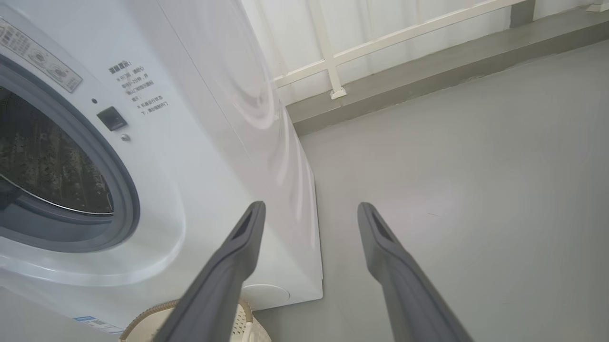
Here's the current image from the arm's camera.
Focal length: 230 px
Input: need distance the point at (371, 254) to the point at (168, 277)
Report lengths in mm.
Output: Roughly 437 mm.
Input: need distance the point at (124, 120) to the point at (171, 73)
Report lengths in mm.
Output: Roughly 90 mm.
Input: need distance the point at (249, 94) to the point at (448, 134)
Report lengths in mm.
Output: Roughly 666 mm.
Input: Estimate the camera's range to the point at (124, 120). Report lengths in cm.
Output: 24.5 cm.
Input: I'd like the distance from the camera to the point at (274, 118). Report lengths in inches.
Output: About 19.8 in from the camera.
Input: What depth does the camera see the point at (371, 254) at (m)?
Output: Looks like 0.085 m.
